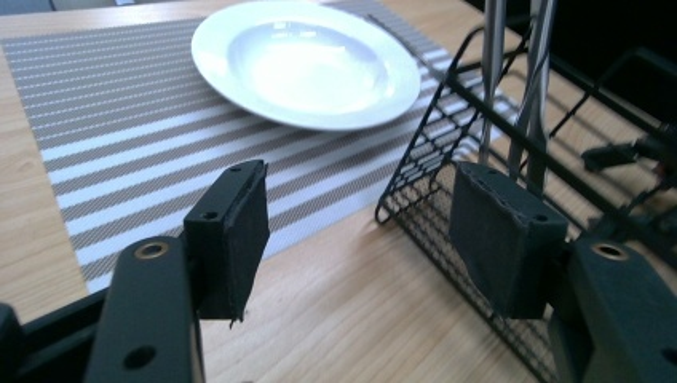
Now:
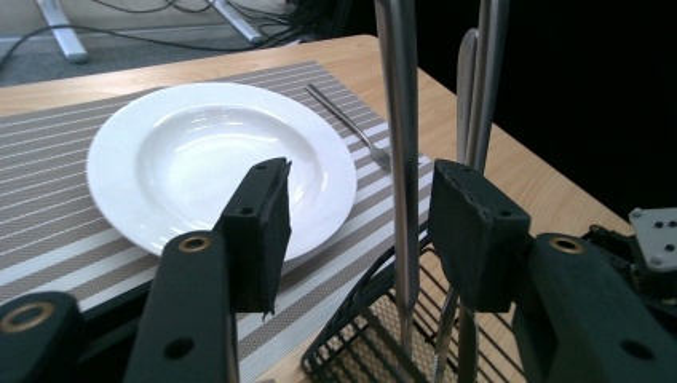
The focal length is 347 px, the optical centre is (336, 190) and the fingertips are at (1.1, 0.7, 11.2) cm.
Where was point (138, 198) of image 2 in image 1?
[233, 79]
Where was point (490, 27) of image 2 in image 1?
out of view
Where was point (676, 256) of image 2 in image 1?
out of view
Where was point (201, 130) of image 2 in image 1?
[281, 38]
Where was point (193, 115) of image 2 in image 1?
[275, 24]
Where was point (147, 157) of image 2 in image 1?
[237, 53]
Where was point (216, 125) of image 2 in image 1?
[294, 34]
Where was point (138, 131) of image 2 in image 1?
[228, 33]
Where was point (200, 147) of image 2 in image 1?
[280, 53]
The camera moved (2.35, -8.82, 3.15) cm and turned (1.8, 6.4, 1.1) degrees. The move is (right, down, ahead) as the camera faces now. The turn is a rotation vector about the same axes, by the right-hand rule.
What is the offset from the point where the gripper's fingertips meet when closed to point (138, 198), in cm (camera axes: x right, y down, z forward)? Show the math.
In image 1: (233, 79)
Lens distortion: small
Without the rotation = (233, 79) rotated by (-1.8, -6.4, -1.1) degrees = (188, 89)
Disparity in y = 89 − 198 = -109 px
Pixels from centre = 89 − 190 = -101 px
Depth = (focal length × move down − pixels from centre × move ahead) ÷ disparity = (347 × (-8.82) − (-101) × 3.15) ÷ (-109) = (-3060.54 − (-318.15)) ÷ (-109) = -2742.39 ÷ (-109) = 25.2 cm
Right of the camera ≈ -14.6 cm
Down from the camera ≈ 0.6 cm
Offset = (right, down, depth) − fingertips = (-14.6, 0.6, 25.2) − (1.1, 0.7, 11.2) = (-15.7, -0.1, 14.0) cm
Between the fingers? no
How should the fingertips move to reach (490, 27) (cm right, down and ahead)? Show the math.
In image 1: out of view, so can't triangulate
Estimated depth ≈ 11.9 cm
Right of the camera = (x − centre x) × depth ÷ focal length = (490 − 336) × 11.9 ÷ 347 = 5.3 cm
Down from the camera = (y − centre y) × depth ÷ focal length = (27 − 190) × 11.9 ÷ 347 = -5.6 cm
Offset = (right, down, depth) − fingertips = (5.3, -5.6, 11.9) − (1.1, 0.7, 11.2) = (4.2, -6.3, 0.7) cm
Between the fingers? no
